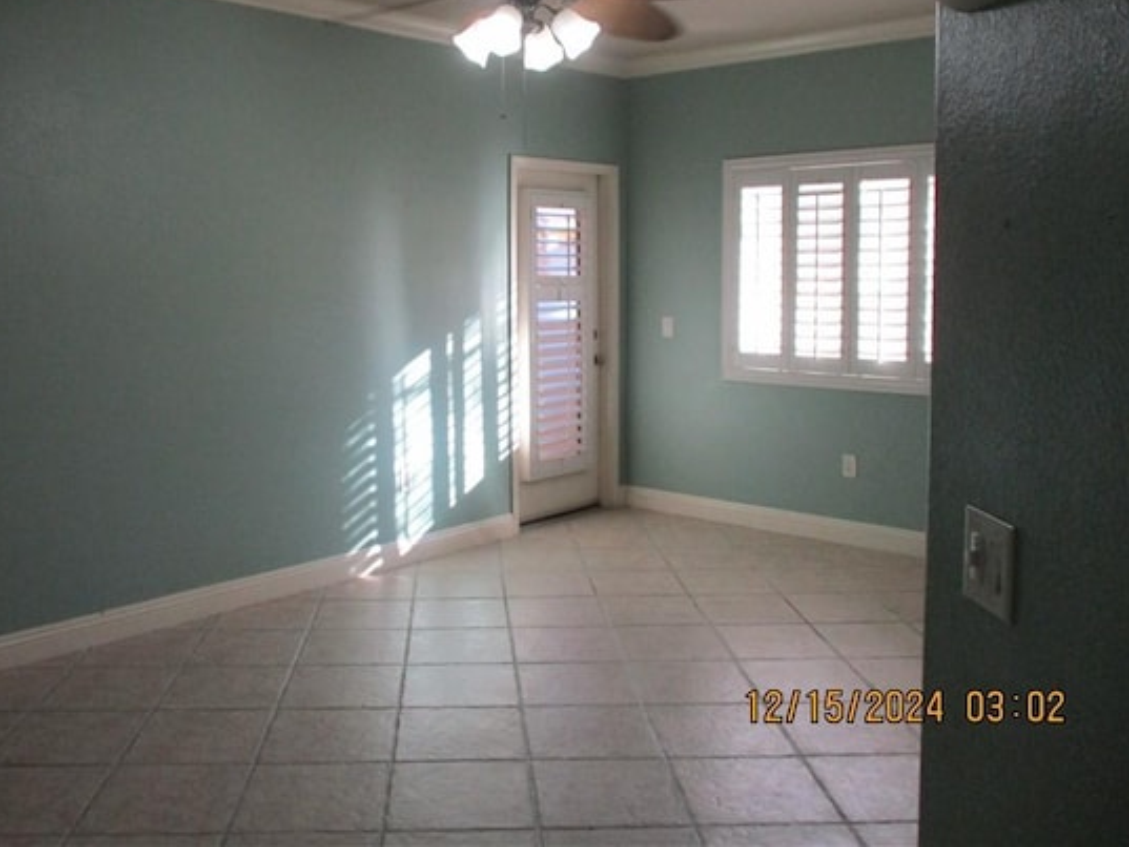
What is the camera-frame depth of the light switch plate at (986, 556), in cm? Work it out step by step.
Edge pixels: (967, 505), (1008, 623)
Physical span across the line of sight ≈ 15.2 cm
Apparent span = √((1008 - 967)² + (623 - 505)²) = 125 px
Focal length ≈ 960 px
Depth = focal length · physical span / apparent span = 960 · 15.2 / 125 = 116.7 cm
